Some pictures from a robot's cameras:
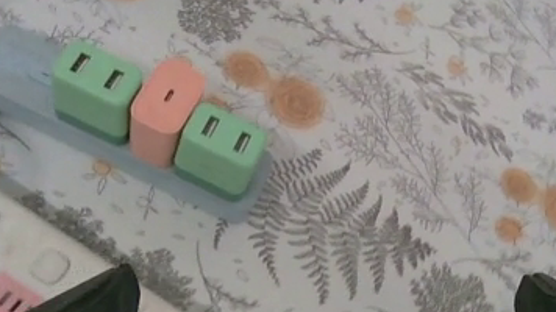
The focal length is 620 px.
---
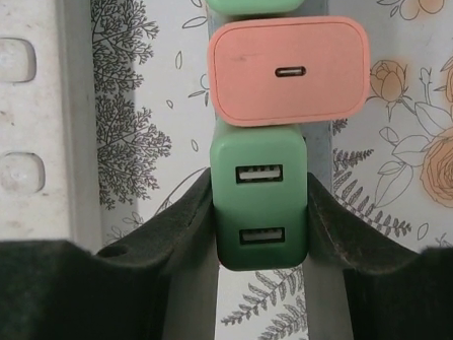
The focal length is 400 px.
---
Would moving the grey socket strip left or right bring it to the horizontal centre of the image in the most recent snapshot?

left

